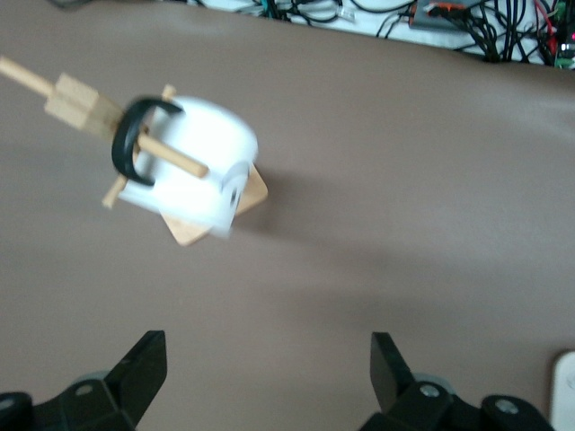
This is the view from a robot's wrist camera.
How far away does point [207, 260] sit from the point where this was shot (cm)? approximately 54 cm
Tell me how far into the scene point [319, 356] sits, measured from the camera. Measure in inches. approximately 21 in
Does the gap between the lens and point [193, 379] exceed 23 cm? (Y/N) Y
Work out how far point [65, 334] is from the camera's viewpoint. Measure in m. approximately 0.53 m
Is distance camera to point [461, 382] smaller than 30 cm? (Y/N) N
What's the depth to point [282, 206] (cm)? approximately 55 cm
